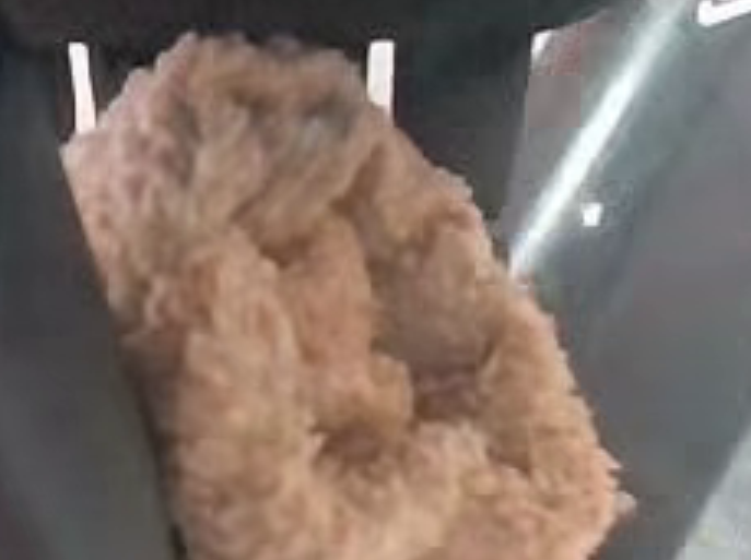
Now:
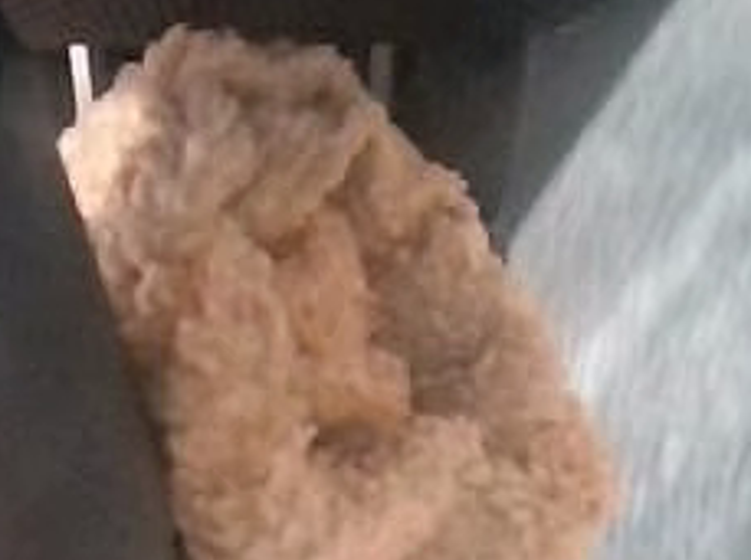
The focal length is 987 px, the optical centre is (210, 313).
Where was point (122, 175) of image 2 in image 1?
moved
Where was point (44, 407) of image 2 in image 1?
on the gripper
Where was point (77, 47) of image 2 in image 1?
moved
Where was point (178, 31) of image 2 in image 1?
moved
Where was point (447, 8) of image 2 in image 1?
on the gripper
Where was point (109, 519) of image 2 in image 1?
on the gripper
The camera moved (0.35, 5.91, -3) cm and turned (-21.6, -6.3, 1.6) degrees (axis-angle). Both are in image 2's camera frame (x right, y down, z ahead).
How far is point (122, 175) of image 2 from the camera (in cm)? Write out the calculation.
Same point in image 1: it moved, so can't triangulate
Depth ≈ 8.1 cm
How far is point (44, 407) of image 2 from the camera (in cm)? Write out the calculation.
Same point in image 1: it moves with the camera, so can't triangulate
Depth ≈ 7.0 cm
